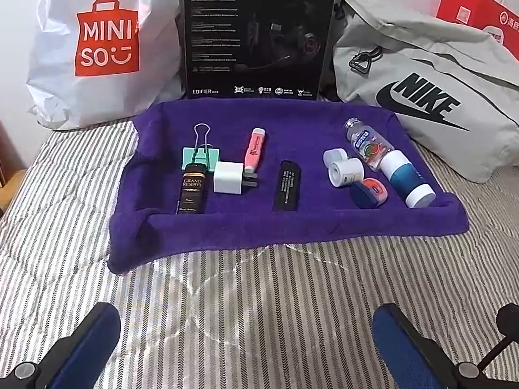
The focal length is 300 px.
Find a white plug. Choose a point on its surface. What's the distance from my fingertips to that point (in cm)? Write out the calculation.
Where the fingertips would meet: pixel (245, 297), depth ≈ 13.1 cm
White plug: pixel (229, 177), depth ≈ 30.2 cm
Ahead = object depth − fingertip depth = 30.2 − 13.1 = 17.1 cm
Right of the fingertips ≈ -1.7 cm
Down from the fingertips ≈ -7.6 cm
Distance = √(ahead² + right² + down²) = √(17.1² + (-1.7)² + (-7.6)²) = 18.8 cm
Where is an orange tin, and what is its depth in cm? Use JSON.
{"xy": [370, 192], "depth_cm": 30.4}
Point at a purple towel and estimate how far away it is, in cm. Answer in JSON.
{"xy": [300, 220], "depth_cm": 26.2}
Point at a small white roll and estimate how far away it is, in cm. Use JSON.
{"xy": [345, 171], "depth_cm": 31.6}
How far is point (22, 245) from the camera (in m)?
0.27
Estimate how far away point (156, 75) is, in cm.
37.9
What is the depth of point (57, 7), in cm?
26.4
